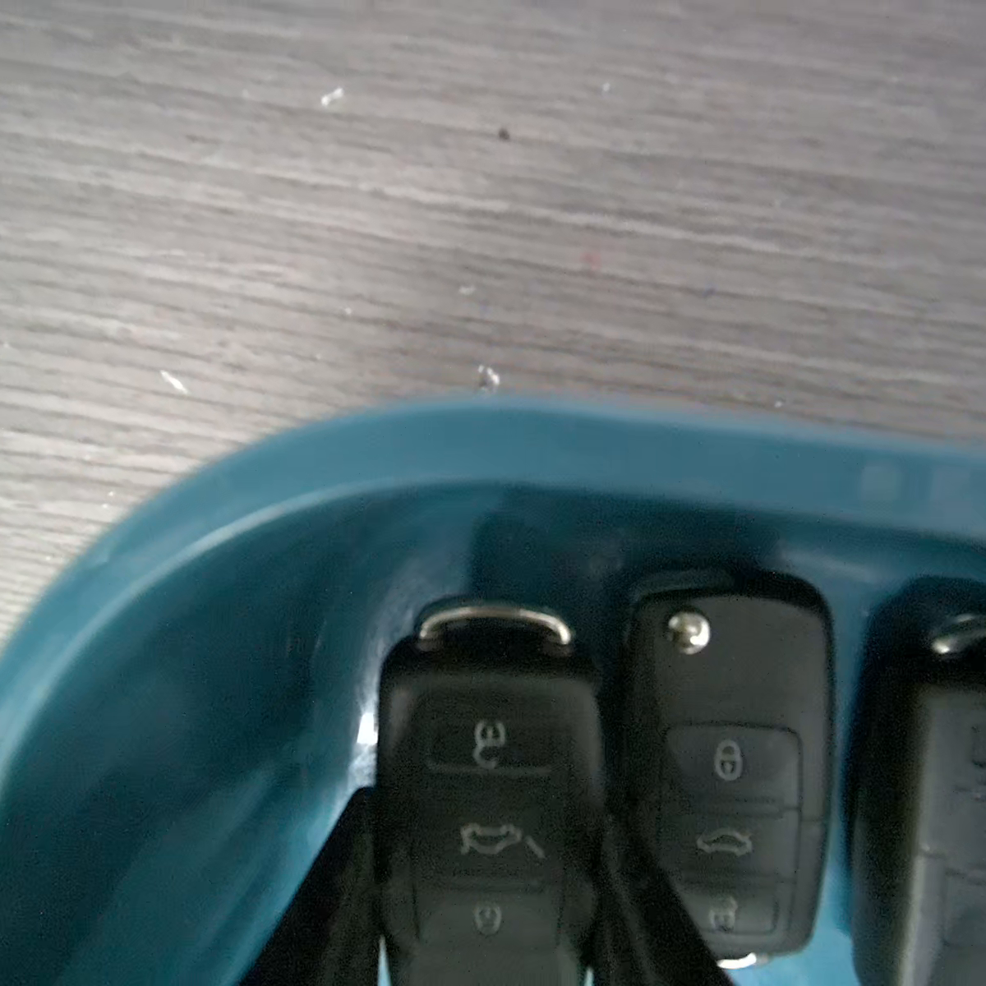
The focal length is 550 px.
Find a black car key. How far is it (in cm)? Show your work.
Position in the image: (488, 744)
Edge pixels: (376, 794), (603, 794)
Apparent span = 603 - 376 = 227 px
Real span ≈ 3.1 cm
Distance = focal length · real span / apparent span = 550 · 3.1 / 227 = 7.5 cm
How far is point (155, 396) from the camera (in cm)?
10.7
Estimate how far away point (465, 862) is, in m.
0.075
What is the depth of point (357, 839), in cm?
7.8
